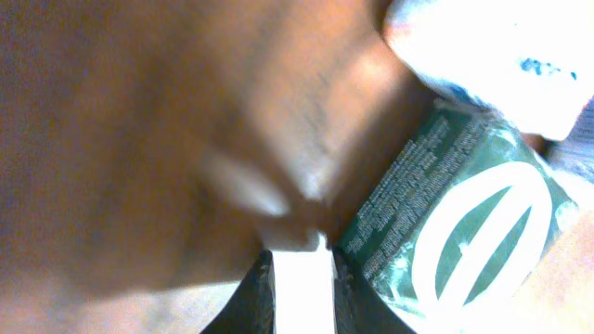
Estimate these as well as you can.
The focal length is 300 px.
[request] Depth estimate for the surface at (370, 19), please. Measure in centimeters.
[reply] That's 8.8 centimeters.
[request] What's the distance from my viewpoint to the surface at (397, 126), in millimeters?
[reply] It's roughly 102 millimeters from the lens.
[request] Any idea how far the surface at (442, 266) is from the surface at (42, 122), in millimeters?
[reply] Straight line: 112 millimeters.
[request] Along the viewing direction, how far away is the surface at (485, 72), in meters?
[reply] 0.079 meters.
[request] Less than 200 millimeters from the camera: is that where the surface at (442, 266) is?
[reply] yes
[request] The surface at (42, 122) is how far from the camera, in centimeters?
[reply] Maybe 6.9 centimeters.
